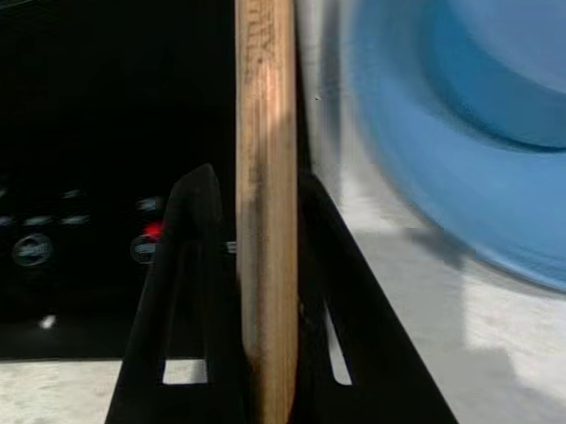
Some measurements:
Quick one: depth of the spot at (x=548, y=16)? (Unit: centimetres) Roughly 28.8 centimetres from the viewpoint.
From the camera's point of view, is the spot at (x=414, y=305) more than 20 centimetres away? Yes
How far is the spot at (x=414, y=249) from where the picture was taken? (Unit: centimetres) That's 26.4 centimetres.
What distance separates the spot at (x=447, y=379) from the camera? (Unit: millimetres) Approximately 246 millimetres.
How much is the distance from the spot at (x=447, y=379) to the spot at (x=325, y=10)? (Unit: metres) approx 0.166 metres
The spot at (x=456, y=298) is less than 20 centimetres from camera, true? No
